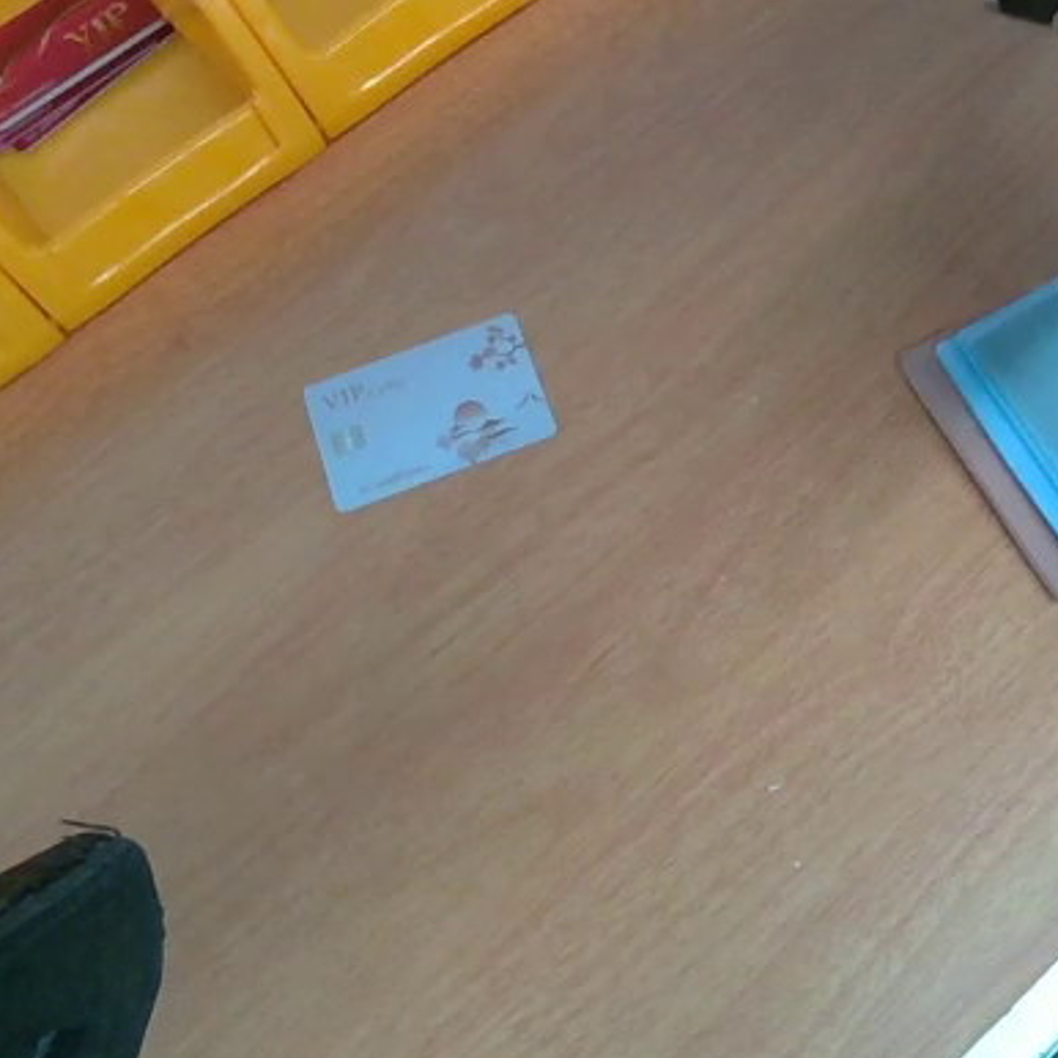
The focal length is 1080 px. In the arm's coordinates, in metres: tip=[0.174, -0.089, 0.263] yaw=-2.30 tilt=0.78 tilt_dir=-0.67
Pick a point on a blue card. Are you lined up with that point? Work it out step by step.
Blue card: pixel (445, 404)
Going straight down, the gripper lands at: (699, 882)
Gap right in the image ≈ -0.094 m
Gap up in the image ≈ 0.168 m
Image right, in the arm's axes = (cos(yaw), sin(yaw)) = (cos(-2.30), sin(-2.30)) = (-0.666, -0.746)
Image up, in the arm's axes = (-sin(yaw), cos(yaw)) = (0.746, -0.666)
Move = gap right × image right + gap up × image up = -0.094 × (-0.666, -0.746) + 0.168 × (0.746, -0.666) = (0.188, -0.042) m
Goal = tip + move = (0.174, -0.089) + (0.188, -0.042) = (0.362, -0.131) m
Distance to move = √(0.188² + (-0.042)²) = 0.193 m
Lined up (within 0.02 m)? 0.193 ≥ 0.02, so no
